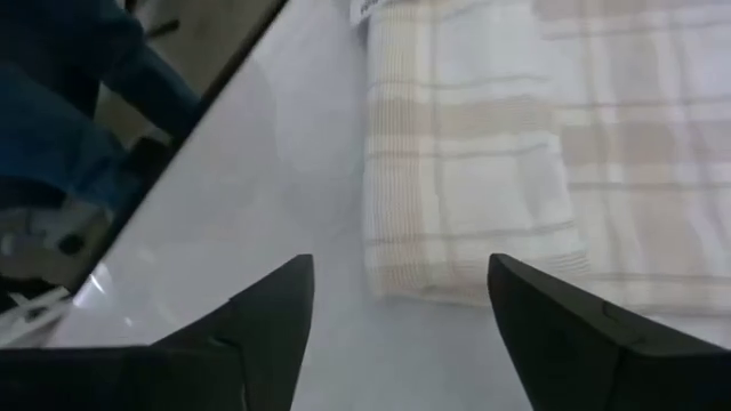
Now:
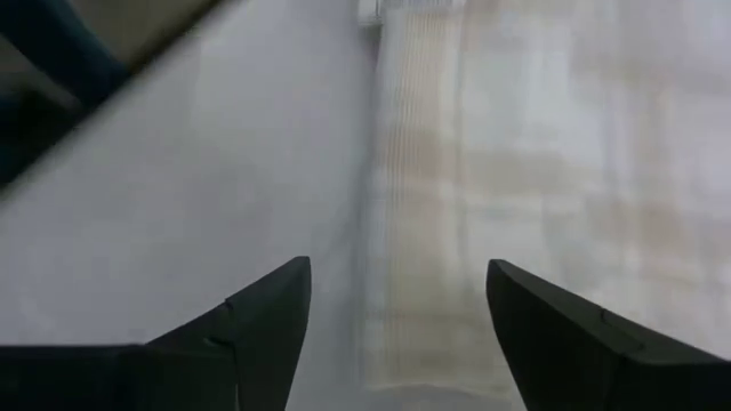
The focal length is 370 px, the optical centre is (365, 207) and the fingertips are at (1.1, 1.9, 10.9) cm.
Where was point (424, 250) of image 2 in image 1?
[407, 194]
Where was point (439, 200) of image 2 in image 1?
[418, 153]
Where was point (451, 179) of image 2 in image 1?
[429, 134]
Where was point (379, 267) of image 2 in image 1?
[370, 211]
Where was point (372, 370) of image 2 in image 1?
[373, 282]
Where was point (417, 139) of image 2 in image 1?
[397, 105]
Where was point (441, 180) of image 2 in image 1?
[420, 136]
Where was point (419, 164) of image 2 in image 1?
[400, 127]
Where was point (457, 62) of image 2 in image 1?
[429, 35]
